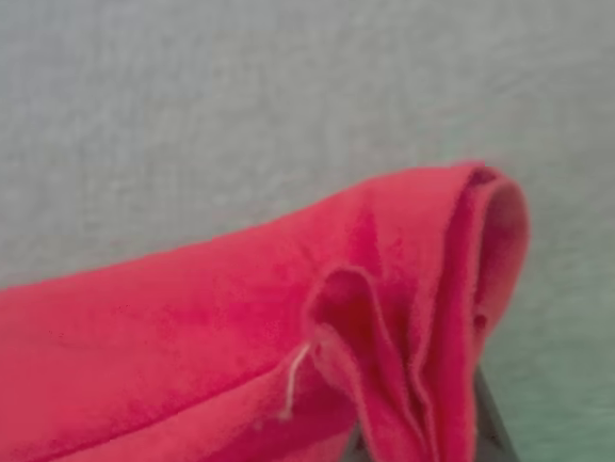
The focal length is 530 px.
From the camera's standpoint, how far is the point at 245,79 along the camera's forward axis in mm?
176

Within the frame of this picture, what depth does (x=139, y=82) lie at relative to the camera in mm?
190

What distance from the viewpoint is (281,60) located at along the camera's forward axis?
174mm

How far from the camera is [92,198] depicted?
178 millimetres

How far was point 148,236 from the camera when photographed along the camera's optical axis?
0.544 ft

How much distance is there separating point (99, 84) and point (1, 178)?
1.73 inches

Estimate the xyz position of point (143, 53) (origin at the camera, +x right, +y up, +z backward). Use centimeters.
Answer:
(-5.3, 5.9, -19.5)

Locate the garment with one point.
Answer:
[53, 404]

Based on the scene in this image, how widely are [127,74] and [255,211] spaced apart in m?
0.074

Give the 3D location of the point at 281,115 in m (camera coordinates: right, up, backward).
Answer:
(-0.007, 0.034, -0.166)

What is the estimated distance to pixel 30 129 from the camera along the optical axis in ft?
0.650

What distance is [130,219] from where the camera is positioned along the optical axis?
0.170m

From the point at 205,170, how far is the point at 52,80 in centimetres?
7.5

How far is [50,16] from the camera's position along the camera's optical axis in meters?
0.219
